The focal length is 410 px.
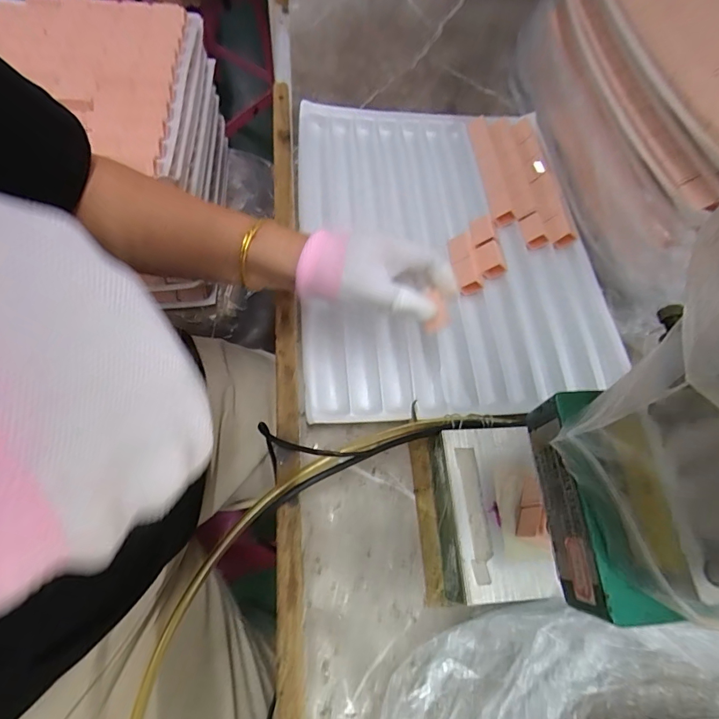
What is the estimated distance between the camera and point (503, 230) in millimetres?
482

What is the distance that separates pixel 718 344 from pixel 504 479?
573mm

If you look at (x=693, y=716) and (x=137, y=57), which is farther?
(x=137, y=57)

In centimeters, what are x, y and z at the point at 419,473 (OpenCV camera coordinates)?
(5.3, 10.0, 36.2)

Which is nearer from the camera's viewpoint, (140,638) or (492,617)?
(492,617)

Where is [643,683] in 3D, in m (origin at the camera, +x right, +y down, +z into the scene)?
(0.206, 0.236, 0.299)

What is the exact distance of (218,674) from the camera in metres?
0.371

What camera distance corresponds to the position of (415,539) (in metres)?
0.339

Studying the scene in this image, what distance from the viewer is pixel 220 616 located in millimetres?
404

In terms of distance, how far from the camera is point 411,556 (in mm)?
333

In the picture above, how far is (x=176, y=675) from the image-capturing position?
35.5 cm

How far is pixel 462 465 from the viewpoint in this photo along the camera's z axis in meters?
0.323

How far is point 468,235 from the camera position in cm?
45.3

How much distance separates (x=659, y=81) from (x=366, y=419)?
0.407 meters

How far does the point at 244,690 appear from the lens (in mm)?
375

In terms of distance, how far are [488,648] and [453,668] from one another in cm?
3.0

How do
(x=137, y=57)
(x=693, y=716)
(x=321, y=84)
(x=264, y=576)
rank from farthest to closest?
(x=264, y=576)
(x=321, y=84)
(x=137, y=57)
(x=693, y=716)

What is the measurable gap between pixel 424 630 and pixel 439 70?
2.416 feet

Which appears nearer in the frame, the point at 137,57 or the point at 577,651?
the point at 577,651

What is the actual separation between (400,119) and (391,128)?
0.63 inches

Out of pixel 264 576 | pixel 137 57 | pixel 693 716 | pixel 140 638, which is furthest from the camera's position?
pixel 264 576

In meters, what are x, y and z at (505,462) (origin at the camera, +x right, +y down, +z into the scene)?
(0.116, 0.082, 0.326)

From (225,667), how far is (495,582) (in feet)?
0.876
